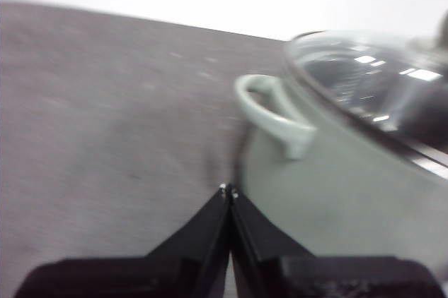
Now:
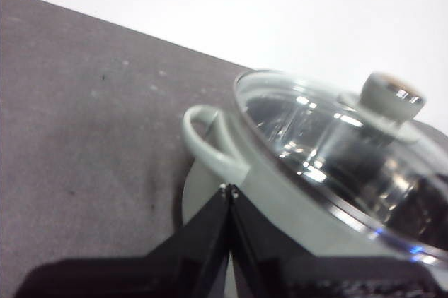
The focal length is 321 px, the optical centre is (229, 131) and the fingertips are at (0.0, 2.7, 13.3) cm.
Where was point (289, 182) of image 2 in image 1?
[363, 137]
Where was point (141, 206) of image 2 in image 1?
[202, 185]
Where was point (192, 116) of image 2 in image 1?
[245, 85]
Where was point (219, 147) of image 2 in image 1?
[278, 113]
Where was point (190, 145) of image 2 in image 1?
[247, 112]
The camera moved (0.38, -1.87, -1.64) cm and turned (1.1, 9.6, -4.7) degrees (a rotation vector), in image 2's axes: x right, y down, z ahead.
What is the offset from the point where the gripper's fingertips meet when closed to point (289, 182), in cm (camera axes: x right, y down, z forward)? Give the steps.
Match in image 1: (363, 137)
Lens distortion: small
With the camera's turn undone = (363, 137) rotated by (-1.1, -9.6, 4.7) degrees = (302, 151)
Shift in y = 151 - 182 = -31 px
Pixels from centre = 151 - 131 = 20 px
Depth = (focal length * move down - pixels from centre * move ahead) / shift = (321 * (-1.87) - 20 * (-1.64)) / (-31) = (-600.27 - (-32.8)) / (-31) = -567.47 / (-31) = 18.3 cm
Right of the camera = (x - centre x) * depth / focal length = (289 - 229) * 18.3 / 321 = 3.4 cm
Down from the camera = (y - centre y) * depth / focal length = (182 - 131) * 18.3 / 321 = 2.9 cm
Offset = (right, down, depth) - fingertips = (3.4, 2.9, 18.3) - (0.0, 2.7, 13.3) = (3.4, 0.2, 5.0) cm
If I closed now, would that point be between the fingertips? no
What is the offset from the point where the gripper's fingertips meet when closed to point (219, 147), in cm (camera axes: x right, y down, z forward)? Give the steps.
Match in image 1: (278, 113)
Lens distortion: small
With the camera's turn undone = (278, 113) rotated by (-1.1, -9.6, 4.7) degrees = (225, 121)
Shift in y = 121 - 147 = -26 px
Pixels from centre = 121 - 131 = -10 px
Depth = (focal length * move down - pixels from centre * move ahead) / shift = (321 * (-1.87) - (-10) * (-1.64)) / (-26) = (-600.27 - 16.4) / (-26) = -616.67 / (-26) = 23.7 cm
Right of the camera = (x - centre x) * depth / focal length = (219 - 229) * 23.7 / 321 = -0.7 cm
Down from the camera = (y - centre y) * depth / focal length = (147 - 131) * 23.7 / 321 = 1.2 cm
Offset = (right, down, depth) - fingertips = (-0.7, 1.2, 23.7) - (0.0, 2.7, 13.3) = (-0.7, -1.5, 10.4) cm
If I closed now, would that point be between the fingertips? no
